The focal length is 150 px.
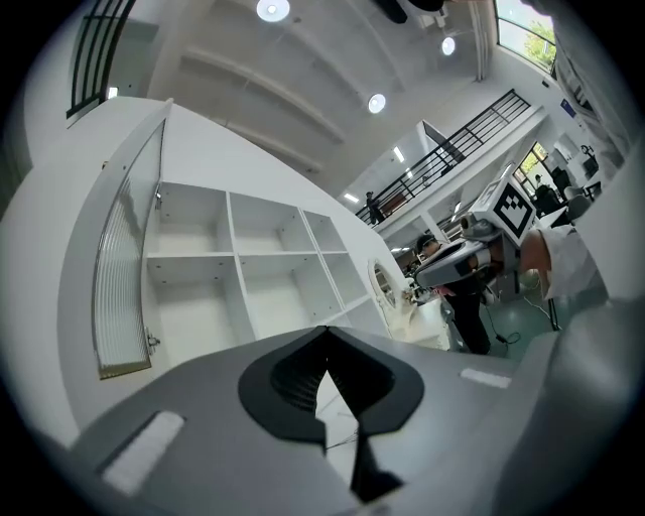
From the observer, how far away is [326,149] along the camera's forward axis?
462.7 centimetres

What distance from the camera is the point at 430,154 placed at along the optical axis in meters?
3.170

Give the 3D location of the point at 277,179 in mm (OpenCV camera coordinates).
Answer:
(-448, -734, 1344)

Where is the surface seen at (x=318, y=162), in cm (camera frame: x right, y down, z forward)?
(-18.8, -340.0, 503.7)

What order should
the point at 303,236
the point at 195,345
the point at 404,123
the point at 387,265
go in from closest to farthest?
the point at 195,345, the point at 303,236, the point at 387,265, the point at 404,123

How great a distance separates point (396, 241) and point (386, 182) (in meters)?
2.691

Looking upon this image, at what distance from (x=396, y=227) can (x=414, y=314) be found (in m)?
2.966

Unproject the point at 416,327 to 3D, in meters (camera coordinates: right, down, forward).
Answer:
(0.870, 0.672, 1.226)

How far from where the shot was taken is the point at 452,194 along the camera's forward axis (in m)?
2.995

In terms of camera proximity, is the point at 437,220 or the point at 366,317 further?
the point at 437,220

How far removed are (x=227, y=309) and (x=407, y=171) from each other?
5090mm

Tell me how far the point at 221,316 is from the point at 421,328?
1.485 meters

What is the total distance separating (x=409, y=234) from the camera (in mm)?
4755

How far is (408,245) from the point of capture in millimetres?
6216

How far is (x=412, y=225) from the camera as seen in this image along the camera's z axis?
4.003 metres

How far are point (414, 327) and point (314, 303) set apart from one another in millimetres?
1103

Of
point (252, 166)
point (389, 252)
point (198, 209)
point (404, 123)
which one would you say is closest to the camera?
point (198, 209)

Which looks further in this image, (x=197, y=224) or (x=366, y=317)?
(x=366, y=317)

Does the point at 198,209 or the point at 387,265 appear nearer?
the point at 198,209

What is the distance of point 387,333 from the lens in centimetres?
82.1

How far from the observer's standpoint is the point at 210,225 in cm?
65.2

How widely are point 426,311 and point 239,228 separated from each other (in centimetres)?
185.8

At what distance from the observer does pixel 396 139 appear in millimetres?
3864
